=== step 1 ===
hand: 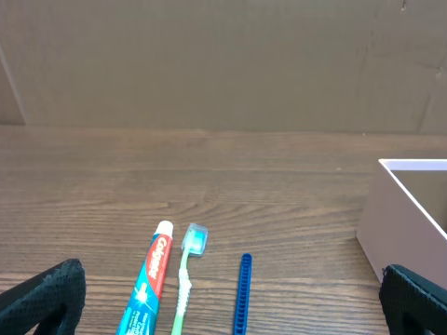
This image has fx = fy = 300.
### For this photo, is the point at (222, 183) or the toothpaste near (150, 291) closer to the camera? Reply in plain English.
Comparing the point at (222, 183) with the toothpaste near (150, 291), the nearer to the camera is the toothpaste near (150, 291).

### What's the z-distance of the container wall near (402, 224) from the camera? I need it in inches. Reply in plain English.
Judging by eye, the container wall near (402, 224) is 9.9 in from the camera.

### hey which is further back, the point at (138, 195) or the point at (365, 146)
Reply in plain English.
Between the point at (138, 195) and the point at (365, 146), the greater distance from the camera belongs to the point at (365, 146).

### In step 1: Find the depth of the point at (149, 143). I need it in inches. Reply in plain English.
From where the picture was taken, the point at (149, 143) is about 22.3 in away.

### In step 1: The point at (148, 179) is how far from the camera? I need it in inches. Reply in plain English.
From where the picture was taken, the point at (148, 179) is about 18.1 in away.

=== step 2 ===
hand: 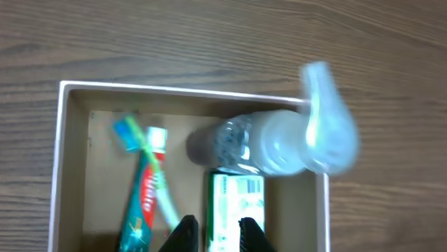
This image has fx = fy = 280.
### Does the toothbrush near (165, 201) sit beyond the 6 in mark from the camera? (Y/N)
Y

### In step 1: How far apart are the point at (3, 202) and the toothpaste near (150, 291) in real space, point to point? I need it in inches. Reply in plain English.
distance from the point at (3, 202) to the toothpaste near (150, 291) is roughly 10.8 in

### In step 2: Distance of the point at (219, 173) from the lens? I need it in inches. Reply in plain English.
The camera depth at the point at (219, 173) is 10.2 in.

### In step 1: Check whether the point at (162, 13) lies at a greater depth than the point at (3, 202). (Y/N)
Y

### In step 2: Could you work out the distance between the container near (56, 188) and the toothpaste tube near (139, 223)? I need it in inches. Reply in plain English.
Straight-line distance, the container near (56, 188) to the toothpaste tube near (139, 223): 4.1 in.

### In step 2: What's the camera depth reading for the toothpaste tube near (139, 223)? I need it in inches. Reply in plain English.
The toothpaste tube near (139, 223) is at a depth of 9.5 in.

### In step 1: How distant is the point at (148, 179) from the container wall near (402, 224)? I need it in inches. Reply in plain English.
The Euclidean distance from the container wall near (402, 224) to the point at (148, 179) measures 13.4 in.

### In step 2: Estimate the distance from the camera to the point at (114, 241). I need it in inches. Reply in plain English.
The distance from the camera to the point at (114, 241) is 9.8 in.

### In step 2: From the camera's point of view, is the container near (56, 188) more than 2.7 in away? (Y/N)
Y

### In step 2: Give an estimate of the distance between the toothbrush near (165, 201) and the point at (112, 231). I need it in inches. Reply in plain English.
In the real scene, the toothbrush near (165, 201) and the point at (112, 231) are separated by 2.1 in, point to point.

